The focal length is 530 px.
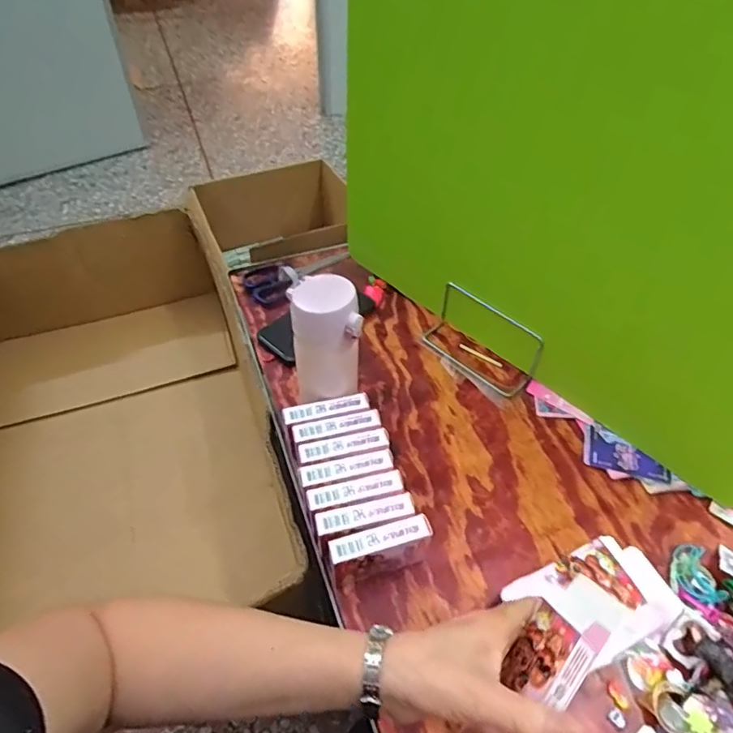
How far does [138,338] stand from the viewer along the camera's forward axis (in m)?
0.980

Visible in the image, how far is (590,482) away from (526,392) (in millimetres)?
134

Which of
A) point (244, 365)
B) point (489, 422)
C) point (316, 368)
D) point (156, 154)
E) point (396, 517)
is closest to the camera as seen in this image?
point (396, 517)

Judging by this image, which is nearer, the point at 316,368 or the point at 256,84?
the point at 316,368

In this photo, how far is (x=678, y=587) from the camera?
0.504m

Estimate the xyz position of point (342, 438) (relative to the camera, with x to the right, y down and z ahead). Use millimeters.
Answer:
(-25, 74, 543)

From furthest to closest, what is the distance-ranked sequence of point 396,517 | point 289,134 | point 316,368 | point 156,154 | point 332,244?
point 289,134 → point 156,154 → point 332,244 → point 316,368 → point 396,517

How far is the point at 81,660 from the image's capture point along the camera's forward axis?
0.320 meters

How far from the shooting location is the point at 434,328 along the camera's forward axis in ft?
2.422

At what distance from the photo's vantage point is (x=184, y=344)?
96.4 cm

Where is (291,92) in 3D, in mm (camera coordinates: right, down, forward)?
(-354, -1297, 2486)

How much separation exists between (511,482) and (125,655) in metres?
0.405

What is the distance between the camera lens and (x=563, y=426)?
2.073 feet

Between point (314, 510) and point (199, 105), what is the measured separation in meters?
2.310

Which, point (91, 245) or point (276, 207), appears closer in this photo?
point (91, 245)

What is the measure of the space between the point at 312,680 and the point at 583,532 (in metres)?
0.330

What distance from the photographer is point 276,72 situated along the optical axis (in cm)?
258.9

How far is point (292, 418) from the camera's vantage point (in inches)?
21.95

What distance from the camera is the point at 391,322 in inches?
29.34

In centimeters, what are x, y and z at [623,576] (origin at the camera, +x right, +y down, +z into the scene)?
(24.0, 19.5, 49.0)

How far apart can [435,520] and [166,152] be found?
1.839 meters

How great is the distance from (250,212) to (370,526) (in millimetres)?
995

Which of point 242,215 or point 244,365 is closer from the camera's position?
point 244,365
